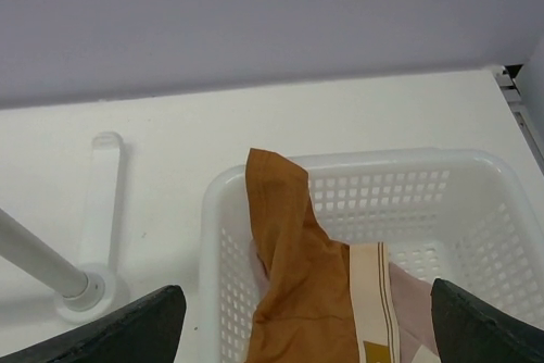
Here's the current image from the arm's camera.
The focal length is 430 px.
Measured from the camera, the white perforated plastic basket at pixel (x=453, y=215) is 41.1 cm away.
